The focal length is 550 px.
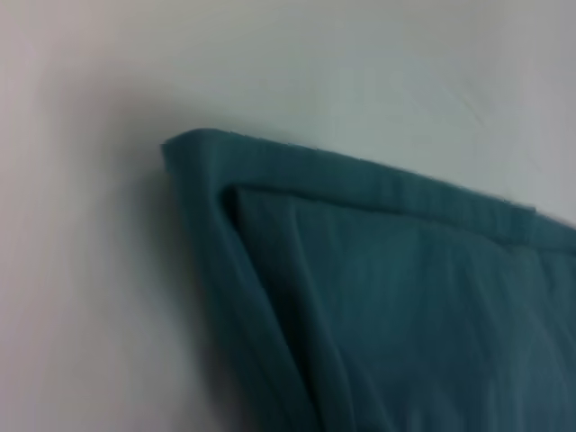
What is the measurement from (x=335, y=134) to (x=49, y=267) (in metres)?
0.166

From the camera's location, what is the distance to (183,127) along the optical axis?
0.206m

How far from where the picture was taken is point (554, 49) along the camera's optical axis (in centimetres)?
71.8

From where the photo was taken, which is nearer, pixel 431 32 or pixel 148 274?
pixel 148 274

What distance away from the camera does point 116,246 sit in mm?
176

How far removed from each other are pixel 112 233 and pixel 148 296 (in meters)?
0.024

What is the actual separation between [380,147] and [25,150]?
0.205 meters

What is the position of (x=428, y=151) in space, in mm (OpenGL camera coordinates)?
(97, 45, -363)

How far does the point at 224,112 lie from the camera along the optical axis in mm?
224

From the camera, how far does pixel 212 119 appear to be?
0.717ft

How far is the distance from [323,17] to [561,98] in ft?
1.658

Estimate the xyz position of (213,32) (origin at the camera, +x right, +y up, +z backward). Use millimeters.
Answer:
(-28, 78, -229)

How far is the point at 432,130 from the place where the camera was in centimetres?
37.5

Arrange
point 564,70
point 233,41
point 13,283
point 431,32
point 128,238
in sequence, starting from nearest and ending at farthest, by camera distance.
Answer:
point 13,283, point 128,238, point 233,41, point 431,32, point 564,70

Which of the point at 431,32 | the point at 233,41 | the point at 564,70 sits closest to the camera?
the point at 233,41

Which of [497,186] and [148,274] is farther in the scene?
[497,186]

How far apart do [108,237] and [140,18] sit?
8.3 cm

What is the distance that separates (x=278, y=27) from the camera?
0.870 feet

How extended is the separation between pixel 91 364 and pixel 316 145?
0.495 ft

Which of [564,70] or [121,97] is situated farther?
[564,70]

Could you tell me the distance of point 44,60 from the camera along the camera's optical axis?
0.169 meters

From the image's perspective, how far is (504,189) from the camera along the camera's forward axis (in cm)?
45.7

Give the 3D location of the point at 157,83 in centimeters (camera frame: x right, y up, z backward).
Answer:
(-4.5, 5.0, -20.1)
